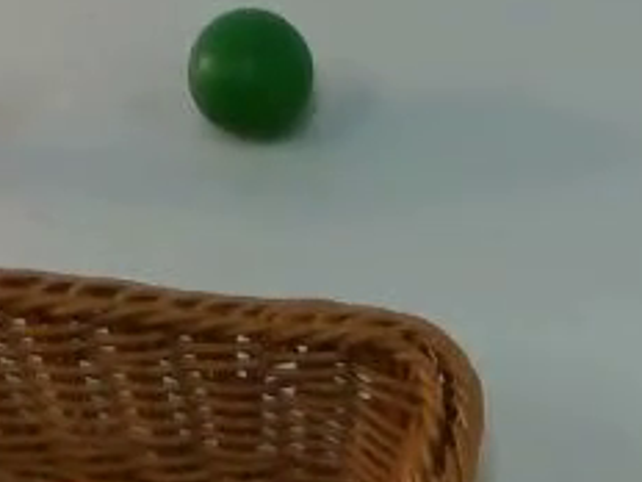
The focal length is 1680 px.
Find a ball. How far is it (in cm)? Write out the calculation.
Location: (250, 73)
Edge pixels: (250, 9), (250, 137)
Size in pixels = 137 − 9 = 128 px
Physical size ≈ 4.3 cm
Distance from the camera = focal length × physical size ÷ size in pixels = 1680 × 4.3 ÷ 128 = 56.4 cm
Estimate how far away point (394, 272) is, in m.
0.55
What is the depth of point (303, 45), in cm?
59.0
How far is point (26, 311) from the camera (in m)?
0.46
